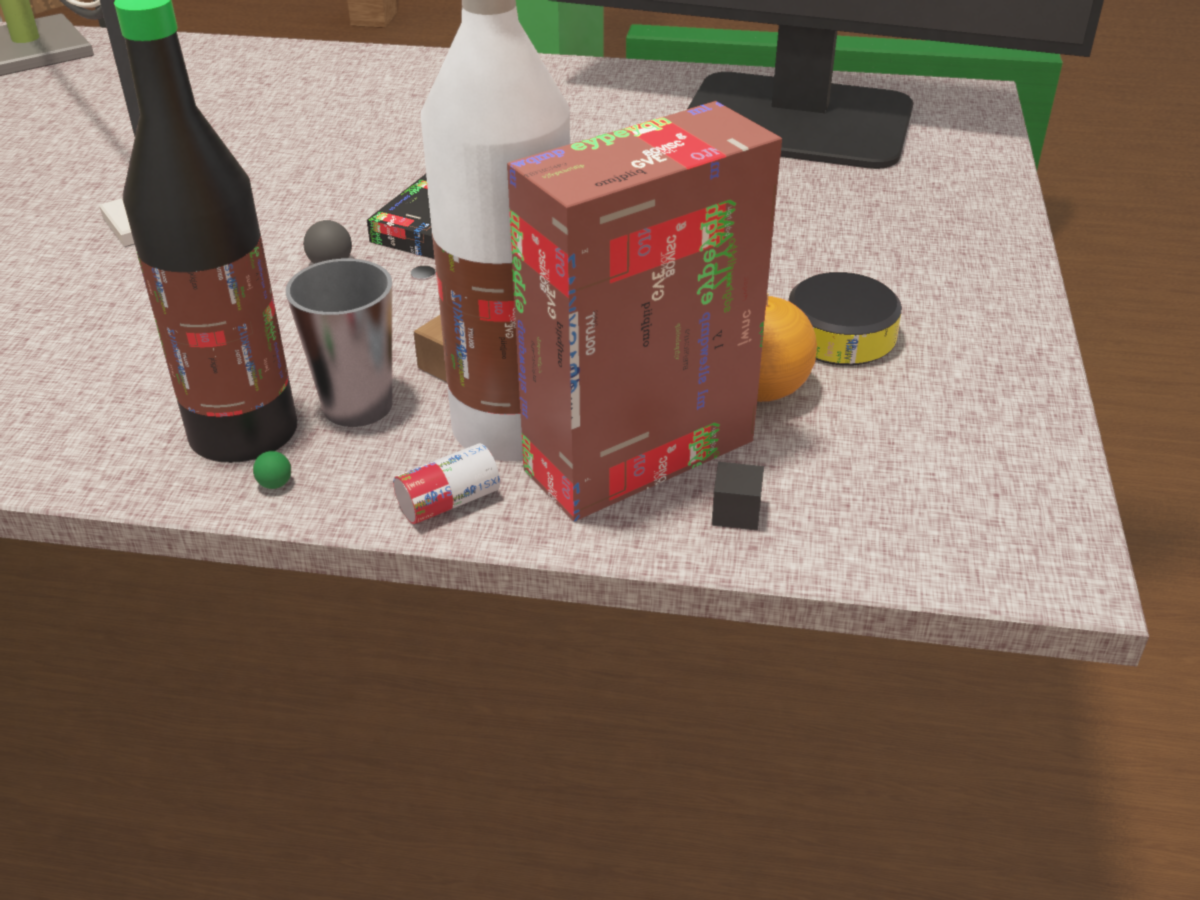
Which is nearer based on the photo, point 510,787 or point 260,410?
point 260,410

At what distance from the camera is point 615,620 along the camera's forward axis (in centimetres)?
175.7

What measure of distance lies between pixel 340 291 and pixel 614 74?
605 millimetres

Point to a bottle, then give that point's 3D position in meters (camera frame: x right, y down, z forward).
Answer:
(470, 212), at (-0.076, -0.140, 0.735)

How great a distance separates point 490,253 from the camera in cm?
75.0

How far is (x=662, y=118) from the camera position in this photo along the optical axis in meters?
0.745

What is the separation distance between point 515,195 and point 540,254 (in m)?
0.036

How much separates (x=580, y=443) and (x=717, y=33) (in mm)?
1718

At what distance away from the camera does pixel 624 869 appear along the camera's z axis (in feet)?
4.768

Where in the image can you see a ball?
(272, 470)

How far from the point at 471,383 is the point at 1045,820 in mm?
1044

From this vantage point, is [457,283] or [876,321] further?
[876,321]

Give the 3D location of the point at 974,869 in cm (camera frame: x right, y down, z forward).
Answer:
(43.5, 48.7, 145.2)

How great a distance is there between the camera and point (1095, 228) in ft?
8.574

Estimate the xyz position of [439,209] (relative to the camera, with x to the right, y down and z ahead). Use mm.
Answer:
(-96, -144, 750)

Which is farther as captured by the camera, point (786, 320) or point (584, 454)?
point (786, 320)

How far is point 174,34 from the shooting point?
2.300ft

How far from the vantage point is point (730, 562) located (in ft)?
2.544

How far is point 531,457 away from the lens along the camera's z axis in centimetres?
82.4
